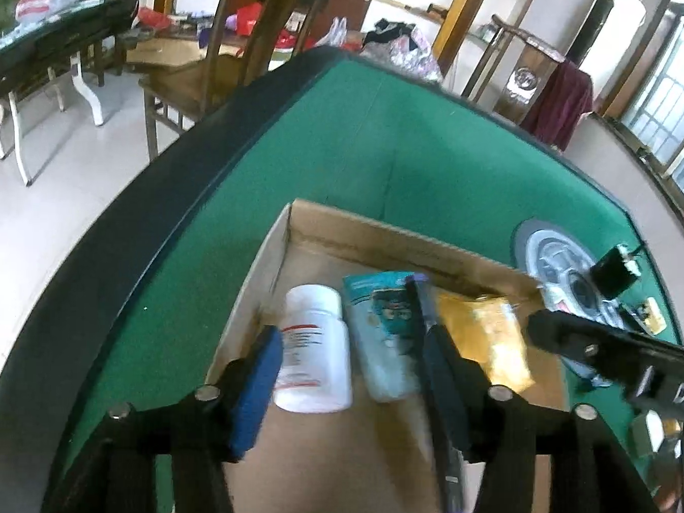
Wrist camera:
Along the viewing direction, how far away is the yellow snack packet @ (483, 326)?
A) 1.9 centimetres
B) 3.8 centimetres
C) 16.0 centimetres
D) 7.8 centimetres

C)

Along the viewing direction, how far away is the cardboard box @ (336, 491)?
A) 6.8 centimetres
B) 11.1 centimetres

B)

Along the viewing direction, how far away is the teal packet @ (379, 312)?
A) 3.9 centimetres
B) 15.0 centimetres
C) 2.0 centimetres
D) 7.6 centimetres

B)

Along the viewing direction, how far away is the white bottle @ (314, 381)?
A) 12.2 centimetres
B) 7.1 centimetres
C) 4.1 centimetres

A)

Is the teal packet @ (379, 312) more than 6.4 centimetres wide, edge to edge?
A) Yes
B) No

B)

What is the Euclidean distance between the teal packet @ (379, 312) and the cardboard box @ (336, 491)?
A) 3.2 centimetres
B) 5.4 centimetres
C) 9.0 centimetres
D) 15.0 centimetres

C)

